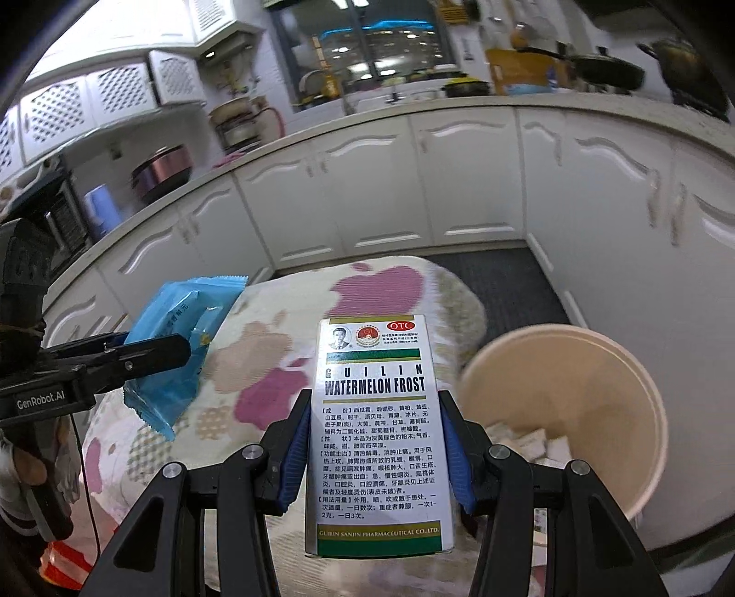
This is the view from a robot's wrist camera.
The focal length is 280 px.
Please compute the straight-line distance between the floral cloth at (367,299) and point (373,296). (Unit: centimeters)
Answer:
0.8 cm
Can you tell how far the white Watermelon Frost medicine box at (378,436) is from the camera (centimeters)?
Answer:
9.8 cm
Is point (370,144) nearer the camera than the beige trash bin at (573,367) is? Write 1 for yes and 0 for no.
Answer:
0
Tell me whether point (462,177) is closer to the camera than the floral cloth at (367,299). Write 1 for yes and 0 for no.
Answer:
0
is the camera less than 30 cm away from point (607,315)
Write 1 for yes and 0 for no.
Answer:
0
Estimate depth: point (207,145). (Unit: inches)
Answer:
54.3 in
